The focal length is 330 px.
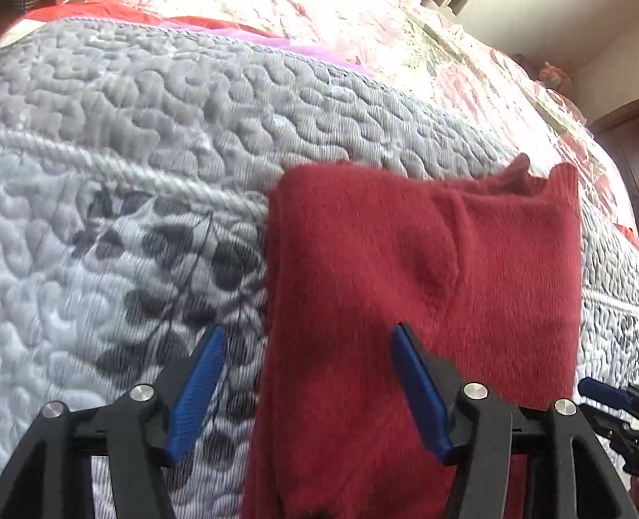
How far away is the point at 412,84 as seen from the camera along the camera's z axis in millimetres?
667

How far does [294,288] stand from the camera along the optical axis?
0.158 m

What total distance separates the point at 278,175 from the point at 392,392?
14.8cm

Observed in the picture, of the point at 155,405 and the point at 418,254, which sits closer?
the point at 155,405

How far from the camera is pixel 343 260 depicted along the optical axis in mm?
159

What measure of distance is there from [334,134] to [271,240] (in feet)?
0.318

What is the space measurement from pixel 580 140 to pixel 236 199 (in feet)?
4.271

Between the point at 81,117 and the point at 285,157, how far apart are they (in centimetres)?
14.4

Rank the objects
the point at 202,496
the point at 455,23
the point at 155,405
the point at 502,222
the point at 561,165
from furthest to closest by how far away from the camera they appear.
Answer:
the point at 455,23 > the point at 561,165 > the point at 502,222 > the point at 202,496 > the point at 155,405

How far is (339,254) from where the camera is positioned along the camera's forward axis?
0.159m

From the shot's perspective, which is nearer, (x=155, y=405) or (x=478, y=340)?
(x=155, y=405)

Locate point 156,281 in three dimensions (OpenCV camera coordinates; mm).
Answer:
(-89, 13, 163)

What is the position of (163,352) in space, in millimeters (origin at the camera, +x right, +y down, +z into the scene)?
(-84, 51, 158)

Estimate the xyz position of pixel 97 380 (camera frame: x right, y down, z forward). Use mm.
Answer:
(-115, 65, 134)

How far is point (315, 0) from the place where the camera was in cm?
63.9

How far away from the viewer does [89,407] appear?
0.417ft

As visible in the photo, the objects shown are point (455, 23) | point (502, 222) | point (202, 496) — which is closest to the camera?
point (202, 496)

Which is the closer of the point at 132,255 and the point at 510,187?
the point at 132,255

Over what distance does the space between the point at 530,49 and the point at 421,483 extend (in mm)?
2072

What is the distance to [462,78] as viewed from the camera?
0.764 meters

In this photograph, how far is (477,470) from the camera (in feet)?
0.168

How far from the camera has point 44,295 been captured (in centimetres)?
13.6

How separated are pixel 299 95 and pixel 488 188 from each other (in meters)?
0.170
